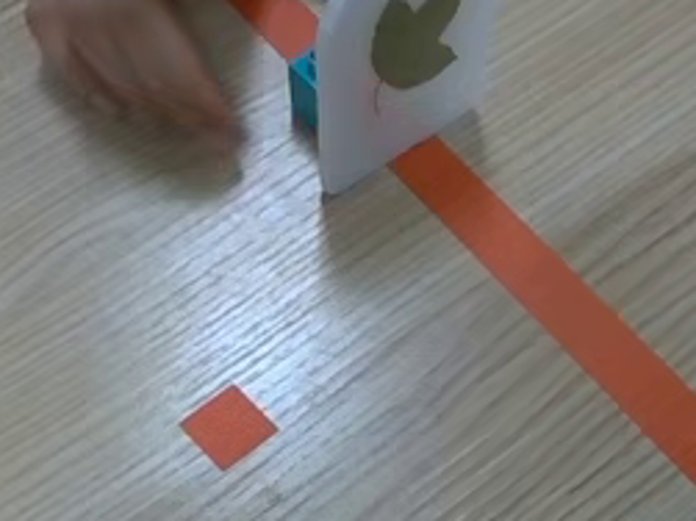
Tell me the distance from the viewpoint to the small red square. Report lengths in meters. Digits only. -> 0.309
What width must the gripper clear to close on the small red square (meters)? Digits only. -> 0.021
